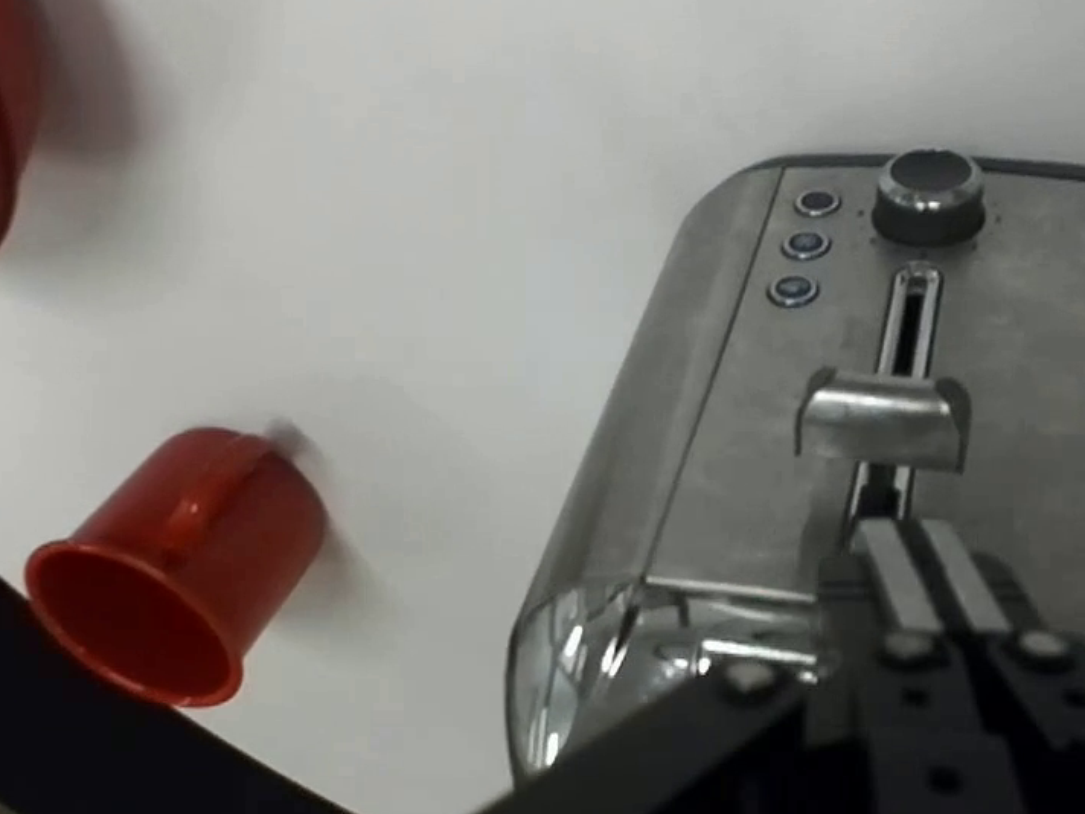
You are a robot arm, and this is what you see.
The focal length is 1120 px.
Is the knob near (928, 197)'s width under 5 centimetres?
Answer: Yes
Please tell me the depth of the knob near (928, 197) as seen from the camera.
Answer: Roughly 27.9 centimetres
